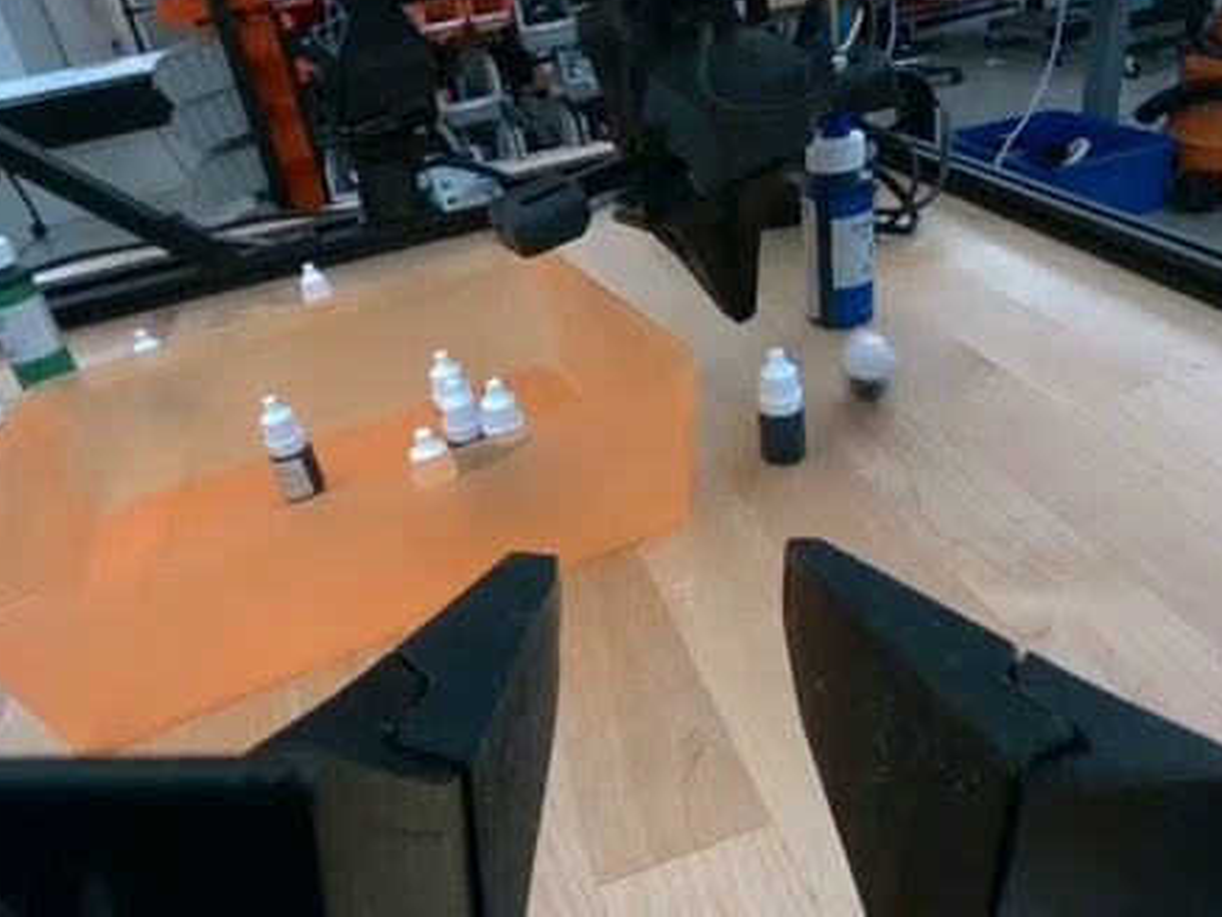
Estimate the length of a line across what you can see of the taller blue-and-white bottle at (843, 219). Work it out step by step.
Actual size ≈ 3.3 cm
Edge pixels: (803, 219), (873, 219)
Size in the image = 873 - 803 = 70 px
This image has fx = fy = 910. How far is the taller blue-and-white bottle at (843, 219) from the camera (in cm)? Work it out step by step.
Depth = focal length × actual size / size in the image = 910 × 3.3 / 70 = 42.9 cm
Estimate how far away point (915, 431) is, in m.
0.374
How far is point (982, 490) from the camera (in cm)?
33.4
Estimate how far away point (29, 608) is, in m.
0.264
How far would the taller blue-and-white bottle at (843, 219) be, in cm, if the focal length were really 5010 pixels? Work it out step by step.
Depth = focal length × actual size / size in the image = 5010 × 3.3 / 70 = 236.2 cm
